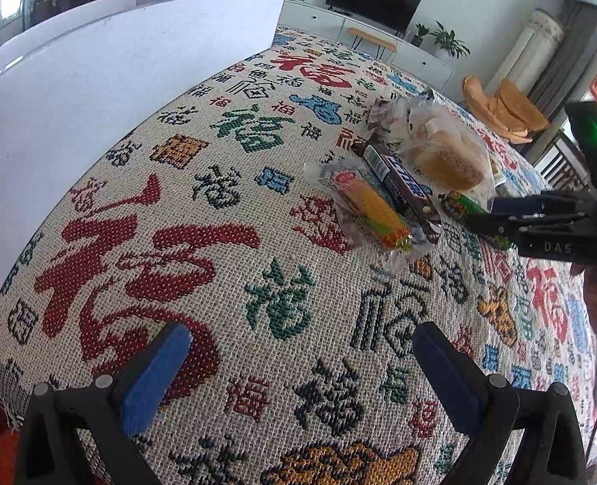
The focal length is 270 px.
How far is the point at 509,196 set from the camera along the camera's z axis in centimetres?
27.5

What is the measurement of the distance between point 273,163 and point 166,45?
134mm

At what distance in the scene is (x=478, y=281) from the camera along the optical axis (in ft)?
0.58

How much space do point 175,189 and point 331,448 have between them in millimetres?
167

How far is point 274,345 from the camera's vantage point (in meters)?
0.12

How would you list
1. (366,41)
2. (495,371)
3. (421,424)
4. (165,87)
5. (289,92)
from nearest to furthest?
(421,424) < (495,371) < (165,87) < (289,92) < (366,41)

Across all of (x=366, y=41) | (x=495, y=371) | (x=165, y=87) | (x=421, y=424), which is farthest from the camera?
(x=366, y=41)

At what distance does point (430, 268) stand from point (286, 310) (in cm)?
10.9

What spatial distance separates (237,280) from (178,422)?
0.08 metres

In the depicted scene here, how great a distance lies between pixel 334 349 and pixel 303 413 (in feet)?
0.12

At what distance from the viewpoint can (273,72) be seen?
0.28 meters

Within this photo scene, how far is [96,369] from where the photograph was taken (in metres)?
0.09

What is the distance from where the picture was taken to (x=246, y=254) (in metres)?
0.14

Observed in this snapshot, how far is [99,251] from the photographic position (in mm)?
116

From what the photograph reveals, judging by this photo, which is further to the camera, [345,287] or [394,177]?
[394,177]

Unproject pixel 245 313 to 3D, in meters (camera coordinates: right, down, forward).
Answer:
(-0.025, 0.034, 0.123)

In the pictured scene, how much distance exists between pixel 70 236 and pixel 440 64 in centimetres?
294.1

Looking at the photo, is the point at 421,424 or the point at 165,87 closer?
the point at 421,424

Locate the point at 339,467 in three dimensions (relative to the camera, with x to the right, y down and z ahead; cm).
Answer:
(1.9, 10.6, 9.1)

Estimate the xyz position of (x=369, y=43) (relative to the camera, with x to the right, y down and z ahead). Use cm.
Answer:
(68.0, -191.8, 195.6)

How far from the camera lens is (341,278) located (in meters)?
0.15

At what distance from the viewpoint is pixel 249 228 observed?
0.491 feet

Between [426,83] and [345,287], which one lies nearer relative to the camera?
[345,287]
